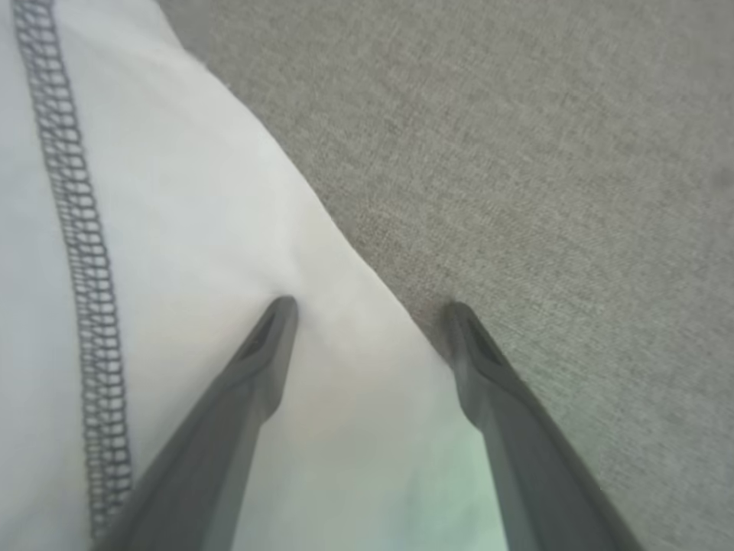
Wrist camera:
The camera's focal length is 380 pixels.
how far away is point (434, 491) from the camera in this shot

9.6 cm

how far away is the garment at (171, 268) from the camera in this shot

9.3 cm

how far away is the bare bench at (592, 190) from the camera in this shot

10.3 cm

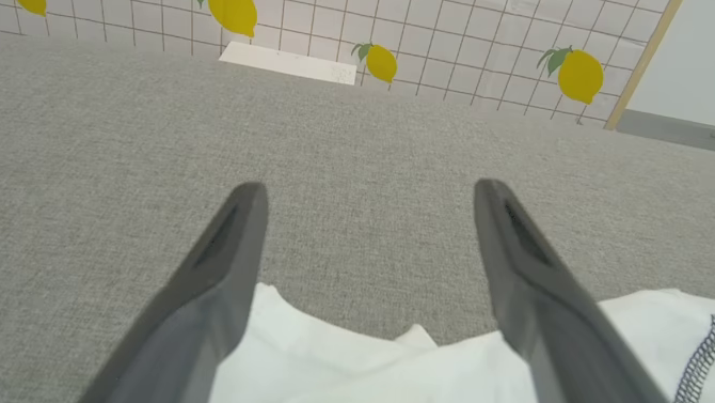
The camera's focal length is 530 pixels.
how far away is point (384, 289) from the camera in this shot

21.5 cm

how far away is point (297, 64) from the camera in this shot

82.2 cm

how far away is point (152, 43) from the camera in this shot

83.3 cm

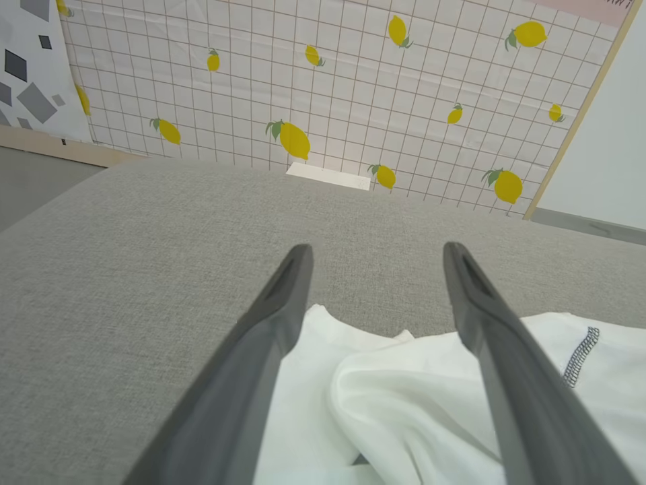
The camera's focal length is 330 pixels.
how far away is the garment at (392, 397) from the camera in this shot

15.8 cm

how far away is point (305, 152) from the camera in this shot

86.2 cm

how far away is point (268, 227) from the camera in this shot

29.4 cm

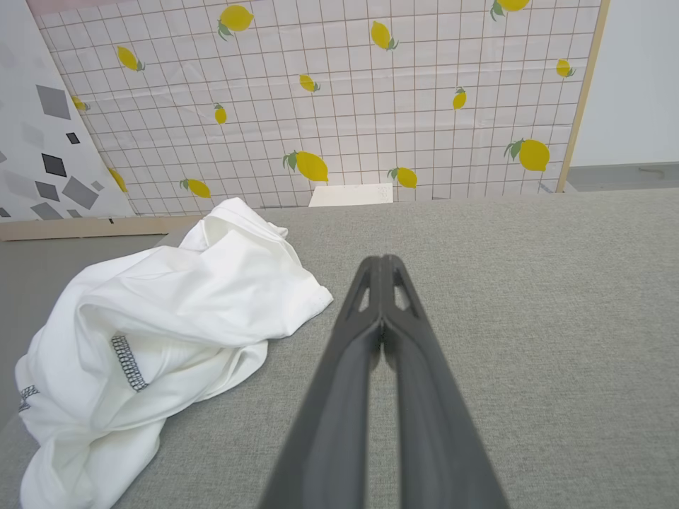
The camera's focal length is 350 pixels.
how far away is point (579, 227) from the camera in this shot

33.7 cm

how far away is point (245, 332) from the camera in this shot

25.2 cm

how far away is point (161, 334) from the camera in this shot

21.1 cm

